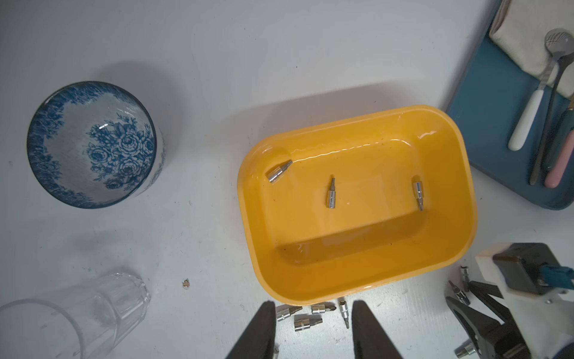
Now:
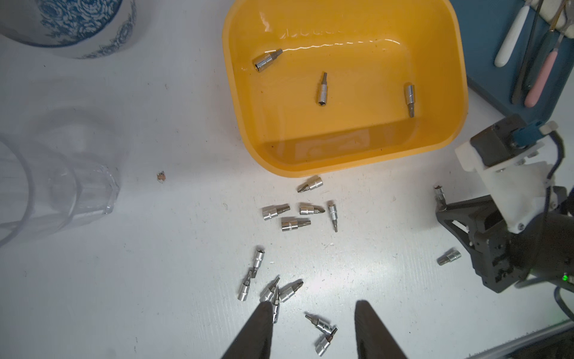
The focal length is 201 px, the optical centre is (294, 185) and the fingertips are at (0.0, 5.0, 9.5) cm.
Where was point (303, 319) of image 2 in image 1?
out of view
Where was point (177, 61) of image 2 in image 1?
[199, 178]
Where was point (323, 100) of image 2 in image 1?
[331, 205]
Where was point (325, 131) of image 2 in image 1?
[334, 231]
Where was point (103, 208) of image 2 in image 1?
[138, 318]
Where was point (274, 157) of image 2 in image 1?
[285, 261]
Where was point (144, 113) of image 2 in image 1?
[171, 228]
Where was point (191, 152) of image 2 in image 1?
[211, 259]
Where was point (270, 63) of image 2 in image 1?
[281, 174]
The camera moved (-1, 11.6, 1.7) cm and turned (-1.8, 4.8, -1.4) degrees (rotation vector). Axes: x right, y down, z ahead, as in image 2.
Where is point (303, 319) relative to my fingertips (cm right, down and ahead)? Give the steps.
In image 1: out of view, so can't triangulate
Depth by eye ≈ 26.3 cm
Right of the camera ≈ 1.0 cm
Down from the camera ≈ 16.5 cm
From the fingertips = (right, down, depth) - fingertips = (1.0, 16.5, 26.3) - (0.0, 5.0, 9.5) = (1.0, 11.5, 16.8) cm
Between the fingers? no
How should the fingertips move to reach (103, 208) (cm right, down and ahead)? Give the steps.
In image 1: (138, 318)
Lens distortion: small
Corrected for the turn = (138, 318) rotated by (1.8, -4.8, 1.4) degrees = (109, 314)
Disparity in y = 314 - 208 = 106 px
Pixels from centre = 314 - 185 = 129 px
Depth = (focal length * move down - pixels from centre * move ahead) / disparity = (201 * 11.6 - 129 * 1.7) / 106 = (2331.6 - 219.3) / 106 = 2112.3 / 106 = 19.9 cm
Right of the camera ≈ -19.1 cm
Down from the camera ≈ 2.2 cm
From the fingertips = (right, down, depth) - fingertips = (-19.1, 2.2, 19.9) - (0.0, 5.0, 9.5) = (-19.1, -2.8, 10.4) cm
Between the fingers? no
